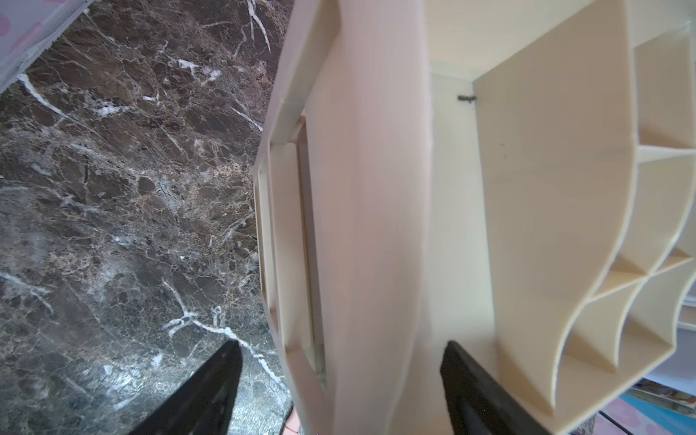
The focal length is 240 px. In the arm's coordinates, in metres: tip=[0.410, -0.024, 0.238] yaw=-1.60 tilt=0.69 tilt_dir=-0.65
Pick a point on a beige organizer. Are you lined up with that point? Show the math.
Beige organizer: pixel (484, 222)
Where the gripper would land if lowered straight down: (261, 274)
Offset right in the picture: about 0.072 m
Offset up in the picture: about 0.049 m
Picture right, in the arm's axes = (cos(yaw), sin(yaw)) = (cos(-1.60), sin(-1.60)) = (-0.029, -1.000)
Picture up, in the arm's axes = (-sin(yaw), cos(yaw)) = (1.000, -0.029)
Move = offset right * picture right + offset up * picture up = 0.072 * (-0.029, -1.000) + 0.049 * (1.000, -0.029) = (0.047, -0.073) m
Goal = tip + move = (0.410, -0.024) + (0.047, -0.073) = (0.457, -0.097) m
Distance to move = sqrt(0.047^2 + (-0.073)^2) = 0.087 m
Lined up (within 0.02 m)? 0.087 >= 0.02, so no
